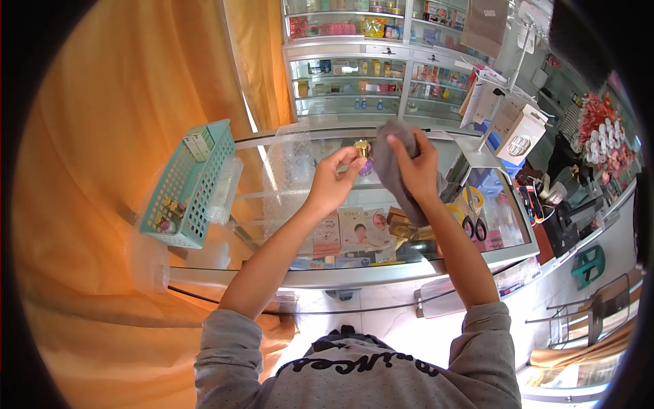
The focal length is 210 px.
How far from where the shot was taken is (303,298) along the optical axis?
1.263 metres

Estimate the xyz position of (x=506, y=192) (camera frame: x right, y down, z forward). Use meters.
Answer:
(0.450, -0.073, 0.392)

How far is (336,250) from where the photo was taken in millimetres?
547

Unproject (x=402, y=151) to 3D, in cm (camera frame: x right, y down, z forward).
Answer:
(10.8, -10.6, 29.4)

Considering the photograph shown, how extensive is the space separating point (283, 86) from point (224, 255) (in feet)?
4.539

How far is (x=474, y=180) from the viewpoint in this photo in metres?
0.561

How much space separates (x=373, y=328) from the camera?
1.183 metres

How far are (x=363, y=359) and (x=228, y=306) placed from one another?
21.0 cm

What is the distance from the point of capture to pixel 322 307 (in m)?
1.225

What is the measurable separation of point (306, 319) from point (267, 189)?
1.088 metres

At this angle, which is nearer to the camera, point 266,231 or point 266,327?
point 266,231

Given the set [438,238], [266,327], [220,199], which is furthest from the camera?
[266,327]

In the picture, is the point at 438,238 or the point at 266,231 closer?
the point at 438,238

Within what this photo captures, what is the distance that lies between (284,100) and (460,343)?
1.810m

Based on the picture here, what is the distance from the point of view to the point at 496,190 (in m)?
0.574

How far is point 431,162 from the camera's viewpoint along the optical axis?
277 millimetres

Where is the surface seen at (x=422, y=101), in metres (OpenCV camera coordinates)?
(0.809, -1.068, 1.510)

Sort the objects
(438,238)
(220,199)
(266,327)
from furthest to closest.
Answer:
(266,327)
(220,199)
(438,238)

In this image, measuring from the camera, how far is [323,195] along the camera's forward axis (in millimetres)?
301

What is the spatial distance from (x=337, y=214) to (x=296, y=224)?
297mm

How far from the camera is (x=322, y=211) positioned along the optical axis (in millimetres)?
297

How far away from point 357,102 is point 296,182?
1.542m

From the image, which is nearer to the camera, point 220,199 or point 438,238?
point 438,238
